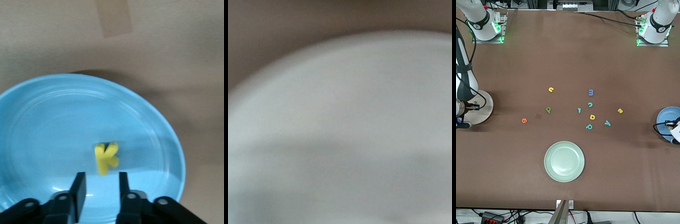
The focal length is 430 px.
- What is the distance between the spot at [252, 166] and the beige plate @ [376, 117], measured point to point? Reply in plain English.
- About 2.4 inches apart.
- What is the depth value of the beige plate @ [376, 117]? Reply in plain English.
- It's roughly 7.5 inches from the lens.
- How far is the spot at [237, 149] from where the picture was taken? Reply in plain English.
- Estimated at 7.7 inches.
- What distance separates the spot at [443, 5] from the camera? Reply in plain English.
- About 6.8 inches.
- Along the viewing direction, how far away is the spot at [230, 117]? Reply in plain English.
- Estimated at 7.0 inches.
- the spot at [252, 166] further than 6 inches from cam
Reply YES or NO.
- YES.
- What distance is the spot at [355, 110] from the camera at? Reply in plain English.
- Maybe 7.5 inches.
